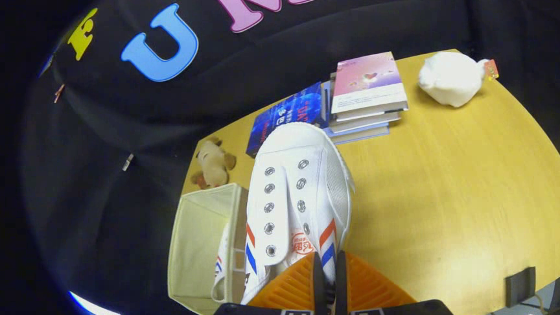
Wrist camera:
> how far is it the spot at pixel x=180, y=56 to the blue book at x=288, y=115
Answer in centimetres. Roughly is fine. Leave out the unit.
53
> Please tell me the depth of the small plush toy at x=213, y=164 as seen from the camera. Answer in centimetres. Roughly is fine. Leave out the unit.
69
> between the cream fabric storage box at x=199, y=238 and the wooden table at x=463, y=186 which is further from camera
cream fabric storage box
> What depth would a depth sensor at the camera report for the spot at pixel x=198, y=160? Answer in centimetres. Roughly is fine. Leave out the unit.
77
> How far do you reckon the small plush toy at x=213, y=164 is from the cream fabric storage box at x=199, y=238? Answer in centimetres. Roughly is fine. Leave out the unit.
31
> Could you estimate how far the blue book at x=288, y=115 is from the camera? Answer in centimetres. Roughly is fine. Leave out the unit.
58
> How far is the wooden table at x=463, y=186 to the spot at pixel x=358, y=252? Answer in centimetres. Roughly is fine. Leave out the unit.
23
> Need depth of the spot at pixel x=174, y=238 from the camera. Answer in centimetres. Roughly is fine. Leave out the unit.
40
